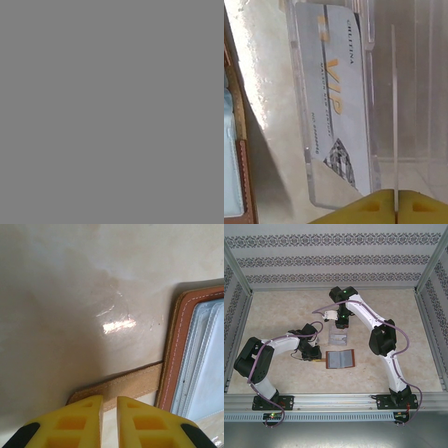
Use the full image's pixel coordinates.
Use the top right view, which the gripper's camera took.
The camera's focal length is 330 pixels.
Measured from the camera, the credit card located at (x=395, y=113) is 18.5 centimetres away.
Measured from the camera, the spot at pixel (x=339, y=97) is 15.1 centimetres away.
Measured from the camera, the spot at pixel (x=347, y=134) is 15.3 centimetres away.
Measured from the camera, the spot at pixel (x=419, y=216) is 7.4 centimetres away.
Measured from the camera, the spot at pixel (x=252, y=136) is 21.2 centimetres away.
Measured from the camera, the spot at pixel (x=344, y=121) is 15.2 centimetres away.
